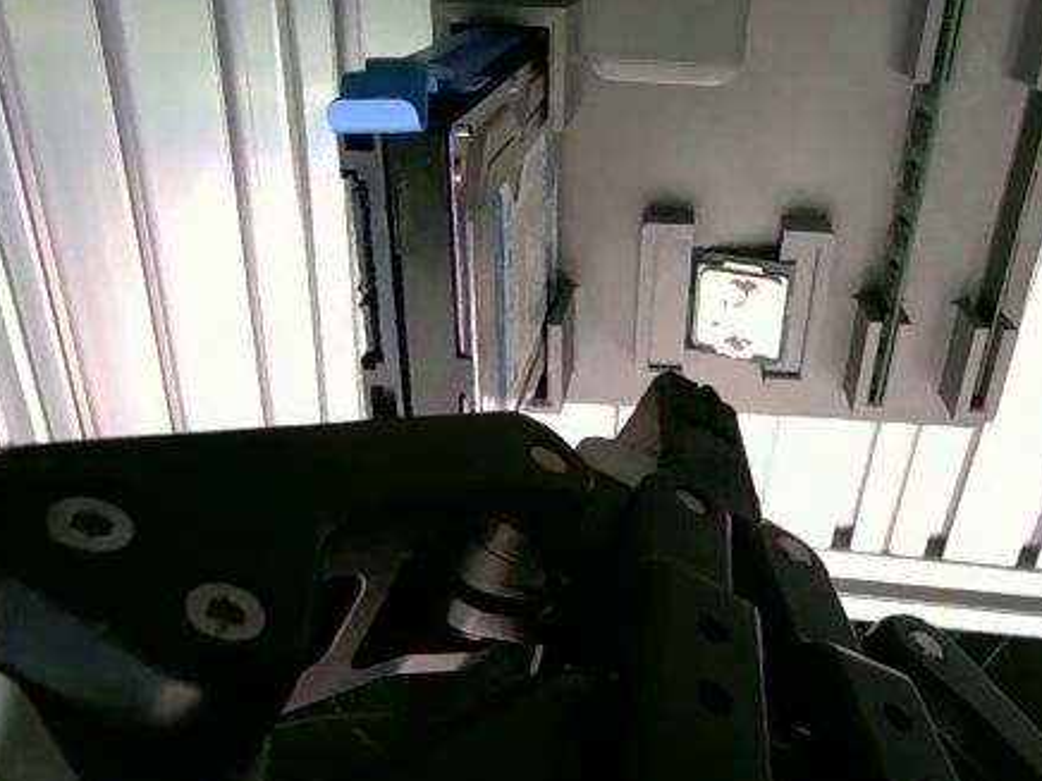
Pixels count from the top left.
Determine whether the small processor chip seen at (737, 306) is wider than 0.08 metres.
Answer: No.
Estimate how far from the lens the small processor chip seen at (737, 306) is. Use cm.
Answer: 33.3 centimetres.
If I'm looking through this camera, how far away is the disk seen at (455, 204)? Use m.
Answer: 0.182 metres.
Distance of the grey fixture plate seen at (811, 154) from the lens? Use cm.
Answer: 31.2 centimetres.
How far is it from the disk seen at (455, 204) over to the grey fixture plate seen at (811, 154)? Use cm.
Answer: 17.1 centimetres.
